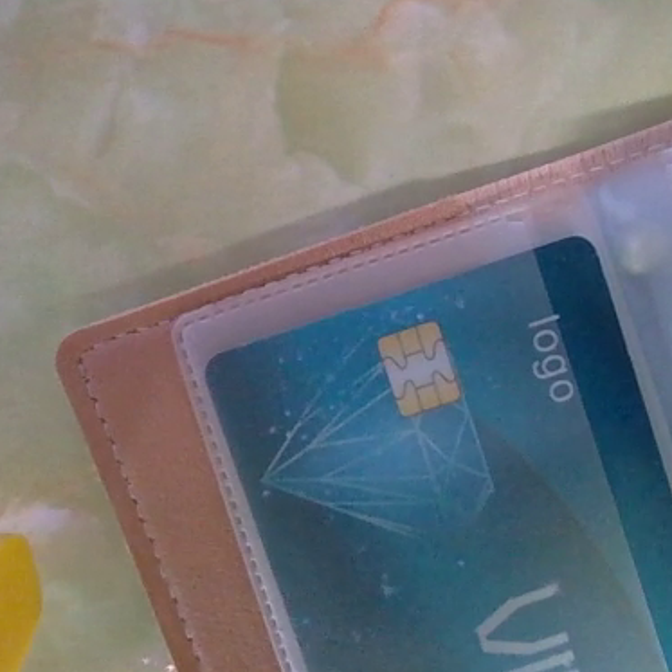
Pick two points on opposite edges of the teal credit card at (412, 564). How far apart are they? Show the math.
True size: about 5.8 cm
Endpoints: (272, 609), (668, 484)
Size in the image = sqrt((668 - 272)^2 + (609 - 484)^2) = 415 px
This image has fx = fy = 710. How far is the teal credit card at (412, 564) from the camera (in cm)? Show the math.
Depth = focal length * true size / size in the image = 710 * 5.8 / 415 = 9.9 cm
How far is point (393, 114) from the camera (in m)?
0.10
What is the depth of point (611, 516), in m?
0.10
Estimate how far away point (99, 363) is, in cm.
10.0
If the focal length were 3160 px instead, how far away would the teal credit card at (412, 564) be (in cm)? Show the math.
Depth = focal length * true size / size in the image = 3160 * 5.8 / 415 = 44.2 cm
